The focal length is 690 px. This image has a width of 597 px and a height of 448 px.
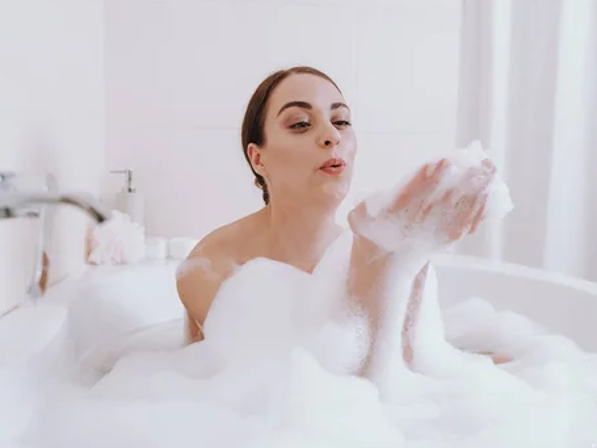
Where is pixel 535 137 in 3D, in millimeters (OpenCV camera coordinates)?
(678, -247, 1967)

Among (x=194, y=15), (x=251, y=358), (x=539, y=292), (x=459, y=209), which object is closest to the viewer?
(x=459, y=209)

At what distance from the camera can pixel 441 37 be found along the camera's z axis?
6.96ft

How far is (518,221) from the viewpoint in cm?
203

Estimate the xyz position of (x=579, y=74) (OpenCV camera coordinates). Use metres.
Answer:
(0.78, -0.42, 1.92)

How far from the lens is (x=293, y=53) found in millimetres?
2100

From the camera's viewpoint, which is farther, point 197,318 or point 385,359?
point 197,318

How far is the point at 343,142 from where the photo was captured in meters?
1.26

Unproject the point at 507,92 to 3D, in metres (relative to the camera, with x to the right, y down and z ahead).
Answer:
(0.60, -0.38, 1.98)

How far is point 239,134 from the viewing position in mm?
2085

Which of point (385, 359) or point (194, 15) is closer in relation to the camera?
point (385, 359)

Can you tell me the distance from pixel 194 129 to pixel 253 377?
1.16m

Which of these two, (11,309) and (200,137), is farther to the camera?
(200,137)

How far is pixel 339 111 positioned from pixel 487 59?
0.88 metres

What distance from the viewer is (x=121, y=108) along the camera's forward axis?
6.77ft

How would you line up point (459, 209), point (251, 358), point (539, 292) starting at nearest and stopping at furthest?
point (459, 209), point (251, 358), point (539, 292)

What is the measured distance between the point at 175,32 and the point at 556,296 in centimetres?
132

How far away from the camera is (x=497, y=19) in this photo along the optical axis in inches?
77.2

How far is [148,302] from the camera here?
5.33 ft

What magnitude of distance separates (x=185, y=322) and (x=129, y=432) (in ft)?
1.63

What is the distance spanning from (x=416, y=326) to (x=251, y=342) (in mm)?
288

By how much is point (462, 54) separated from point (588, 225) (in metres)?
0.63

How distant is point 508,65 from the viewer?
77.8 inches
